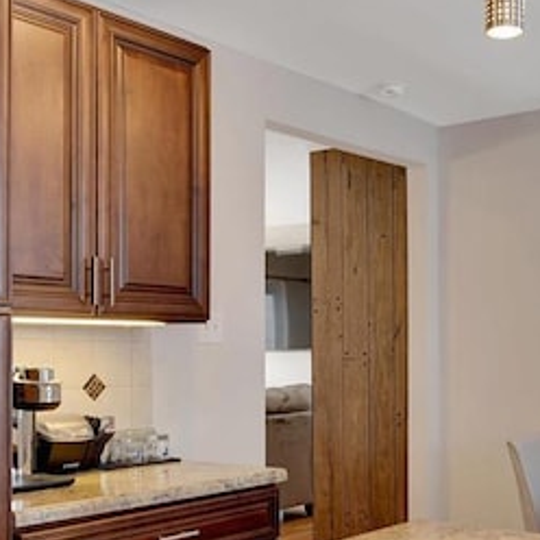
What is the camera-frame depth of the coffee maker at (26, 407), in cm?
255.5
